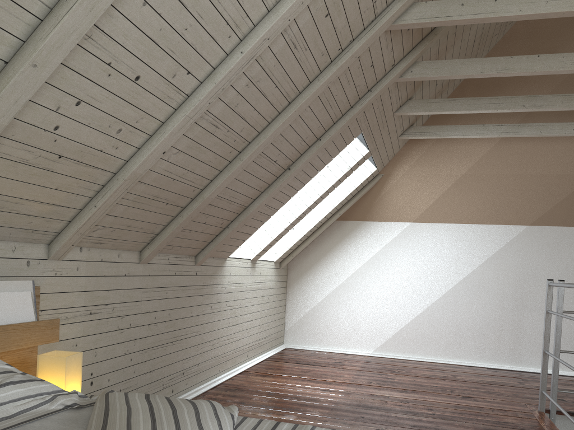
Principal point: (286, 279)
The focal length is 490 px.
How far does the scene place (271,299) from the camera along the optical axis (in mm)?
4471

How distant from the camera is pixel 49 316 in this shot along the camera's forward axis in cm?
181

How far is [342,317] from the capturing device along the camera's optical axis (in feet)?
15.8

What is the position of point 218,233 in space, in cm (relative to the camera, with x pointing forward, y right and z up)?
(290, -40, 27)

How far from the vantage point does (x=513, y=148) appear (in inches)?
158

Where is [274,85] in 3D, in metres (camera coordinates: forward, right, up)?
(1.95, -0.05, 0.77)

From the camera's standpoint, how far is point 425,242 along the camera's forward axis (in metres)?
4.61

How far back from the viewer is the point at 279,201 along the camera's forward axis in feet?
10.4

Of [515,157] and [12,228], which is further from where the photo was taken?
[515,157]

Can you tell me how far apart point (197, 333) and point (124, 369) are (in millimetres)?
764

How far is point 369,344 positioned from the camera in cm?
476

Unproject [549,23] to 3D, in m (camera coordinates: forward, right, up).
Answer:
(3.44, 1.83, 1.78)

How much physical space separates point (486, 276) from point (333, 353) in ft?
5.18

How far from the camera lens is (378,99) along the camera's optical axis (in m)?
2.87

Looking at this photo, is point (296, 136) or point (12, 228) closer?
point (12, 228)

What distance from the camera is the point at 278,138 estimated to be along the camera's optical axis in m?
2.38

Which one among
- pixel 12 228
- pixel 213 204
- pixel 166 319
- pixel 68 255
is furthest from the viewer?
pixel 166 319

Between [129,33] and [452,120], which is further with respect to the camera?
[452,120]

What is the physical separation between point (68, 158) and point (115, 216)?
47 centimetres

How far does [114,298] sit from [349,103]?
1569 millimetres

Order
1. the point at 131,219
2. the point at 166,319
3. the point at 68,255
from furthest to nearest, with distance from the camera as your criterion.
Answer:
the point at 166,319, the point at 131,219, the point at 68,255

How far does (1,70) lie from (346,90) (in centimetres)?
172

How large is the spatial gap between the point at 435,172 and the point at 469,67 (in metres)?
1.74
